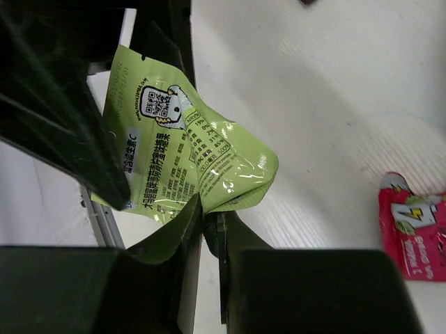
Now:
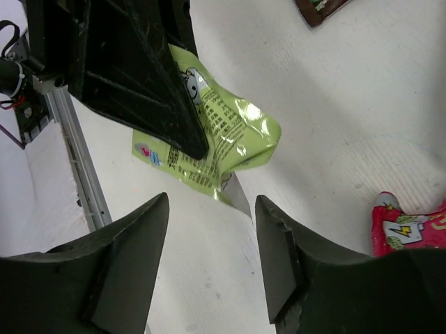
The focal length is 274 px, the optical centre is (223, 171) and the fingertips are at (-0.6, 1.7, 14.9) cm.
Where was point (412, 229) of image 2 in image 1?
[424, 211]
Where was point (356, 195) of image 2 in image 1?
[361, 178]
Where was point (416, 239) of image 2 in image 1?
[429, 223]
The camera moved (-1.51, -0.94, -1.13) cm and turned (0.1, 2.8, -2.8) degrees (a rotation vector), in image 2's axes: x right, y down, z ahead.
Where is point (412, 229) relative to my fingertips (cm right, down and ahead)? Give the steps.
Same point in image 1: (424, 211)
Lens distortion: small
Corrected for the turn = (424, 211) rotated by (-0.1, -2.8, 2.8) degrees = (402, 219)
Shift in x = 402 - 412 = -10 px
Pixels from centre = 402 - 223 = 179 px
Depth = (focal length * move right - pixels from centre * move ahead) / shift = (274 * (-1.51) - 179 * (-1.13)) / (-10) = (-413.74 - (-202.27)) / (-10) = -211.47 / (-10) = 21.1 cm
Right of the camera: about 14.8 cm
Down from the camera: about 4.6 cm
From the fingertips = (right, down, depth) - fingertips = (14.8, 4.6, 21.1) - (-0.6, 1.7, 14.9) = (15.4, 2.9, 6.2) cm
If I closed now, would that point be between the fingertips? no
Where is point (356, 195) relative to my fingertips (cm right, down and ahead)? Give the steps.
Same point in image 1: (361, 178)
Lens distortion: small
Corrected for the turn = (361, 178) rotated by (-0.1, -2.8, 2.8) degrees = (344, 185)
Shift in x = 344 - 356 = -12 px
Pixels from centre = 344 - 223 = 121 px
Depth = (focal length * move right - pixels from centre * move ahead) / shift = (274 * (-1.51) - 121 * (-1.13)) / (-12) = (-413.74 - (-136.73)) / (-12) = -277.01 / (-12) = 23.1 cm
Right of the camera = (x - centre x) * depth / focal length = (356 - 223) * 23.1 / 274 = 11.2 cm
Down from the camera = (y - centre y) * depth / focal length = (195 - 171) * 23.1 / 274 = 2.0 cm
From the fingertips = (right, down, depth) - fingertips = (11.2, 2.0, 23.1) - (-0.6, 1.7, 14.9) = (11.8, 0.3, 8.2) cm
If I closed now, would that point be between the fingertips? no
